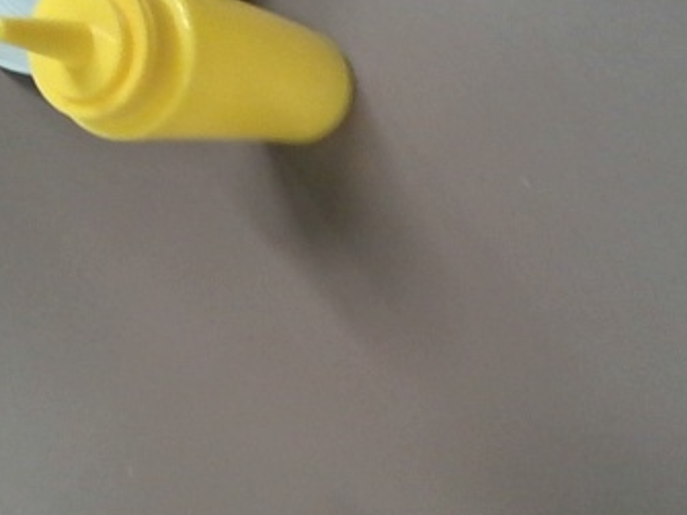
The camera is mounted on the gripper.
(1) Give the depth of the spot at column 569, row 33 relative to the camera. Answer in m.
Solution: About 0.304 meters.
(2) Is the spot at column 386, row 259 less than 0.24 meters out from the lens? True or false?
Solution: False.
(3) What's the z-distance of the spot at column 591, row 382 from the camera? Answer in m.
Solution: About 0.317 meters.
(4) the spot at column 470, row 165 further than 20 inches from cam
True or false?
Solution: False.
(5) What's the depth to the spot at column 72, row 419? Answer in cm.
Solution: About 39.4 centimeters.
